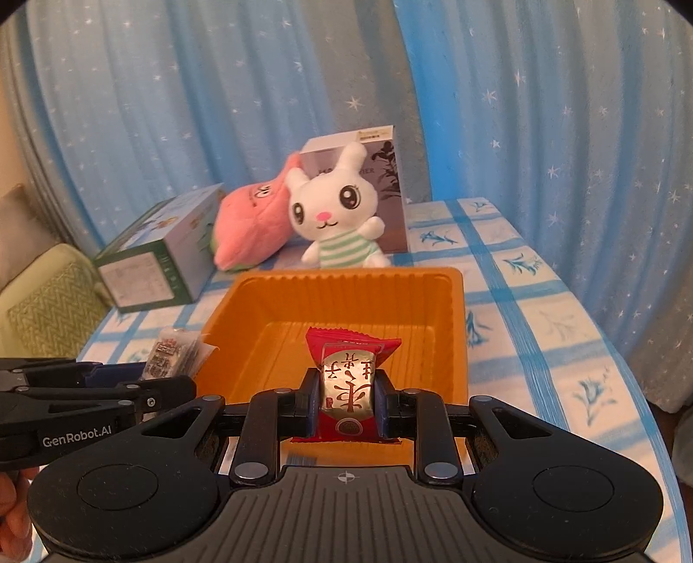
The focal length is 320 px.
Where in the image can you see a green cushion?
[48, 303]

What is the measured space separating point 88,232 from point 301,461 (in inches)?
54.36

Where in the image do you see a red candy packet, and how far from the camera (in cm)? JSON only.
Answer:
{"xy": [349, 386], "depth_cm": 12.1}

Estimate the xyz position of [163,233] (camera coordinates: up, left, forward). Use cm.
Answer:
(10.4, 28.8, 44.7)

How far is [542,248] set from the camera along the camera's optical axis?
626 mm

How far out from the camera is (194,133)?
0.68m

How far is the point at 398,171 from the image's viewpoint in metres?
0.42

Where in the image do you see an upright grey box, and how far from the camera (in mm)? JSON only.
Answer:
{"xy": [381, 173], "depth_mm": 422}

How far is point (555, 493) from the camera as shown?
0.04 metres

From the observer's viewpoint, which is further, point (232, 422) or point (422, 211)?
point (422, 211)

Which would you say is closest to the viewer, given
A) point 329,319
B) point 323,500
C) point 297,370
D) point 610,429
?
point 323,500

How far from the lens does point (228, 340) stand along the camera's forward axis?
0.35m

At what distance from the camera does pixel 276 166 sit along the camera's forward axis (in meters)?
0.71

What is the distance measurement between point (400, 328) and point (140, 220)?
1.929 ft

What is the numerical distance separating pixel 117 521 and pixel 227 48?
0.79 metres

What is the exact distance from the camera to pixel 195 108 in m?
0.65

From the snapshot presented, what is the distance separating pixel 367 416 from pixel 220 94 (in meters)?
0.77

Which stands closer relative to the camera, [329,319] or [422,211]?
[329,319]

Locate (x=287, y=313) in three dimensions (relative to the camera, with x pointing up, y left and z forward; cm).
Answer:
(-1.7, 7.3, 40.3)

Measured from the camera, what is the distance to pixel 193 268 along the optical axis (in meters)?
0.51
